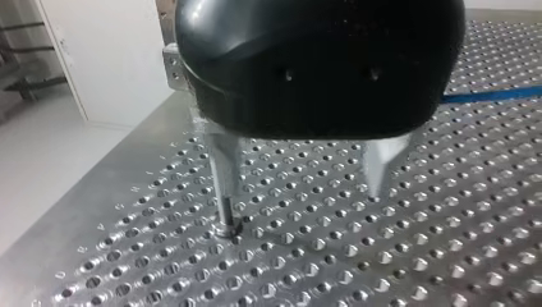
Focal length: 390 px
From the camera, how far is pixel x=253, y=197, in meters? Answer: 0.280m
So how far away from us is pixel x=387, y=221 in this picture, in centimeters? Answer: 25.6cm
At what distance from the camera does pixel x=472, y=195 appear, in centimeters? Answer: 27.2cm
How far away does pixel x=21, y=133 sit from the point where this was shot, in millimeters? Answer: 1702mm
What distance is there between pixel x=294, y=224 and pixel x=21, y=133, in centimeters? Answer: 183.5cm
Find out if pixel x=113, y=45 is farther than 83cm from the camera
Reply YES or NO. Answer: YES
